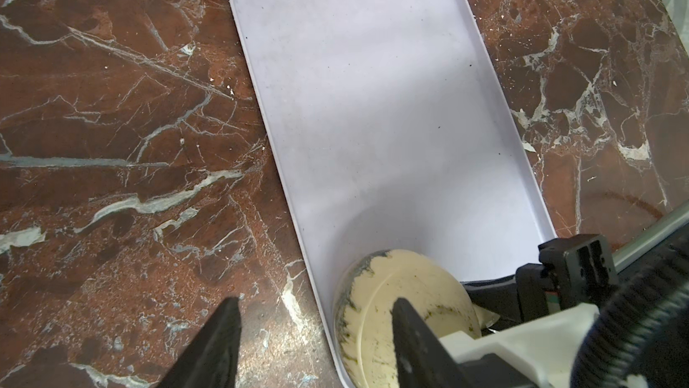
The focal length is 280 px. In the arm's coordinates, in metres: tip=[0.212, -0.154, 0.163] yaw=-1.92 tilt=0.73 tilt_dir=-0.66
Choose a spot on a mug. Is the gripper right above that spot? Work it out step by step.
Mug: pixel (410, 275)
Going straight down, the gripper lands at: (270, 261)
Error right in the image ≈ 0.088 m
Error up in the image ≈ -0.004 m
Image right, in the arm's axes = (cos(yaw), sin(yaw)) = (cos(-1.92), sin(-1.92)) = (-0.342, -0.940)
Image up, in the arm's axes = (-sin(yaw), cos(yaw)) = (0.940, -0.342)
Move = error right · image right + error up · image up = 0.088 · (-0.342, -0.940) + (-0.004) · (0.940, -0.342) = (-0.034, -0.081) m
Goal = tip + move = (0.212, -0.154) + (-0.034, -0.081) = (0.178, -0.235) m
Length of the move = √((-0.034)² + (-0.081)²) = 0.088 m
Lined up (within 0.02 m)? 0.088 ≥ 0.02, so no
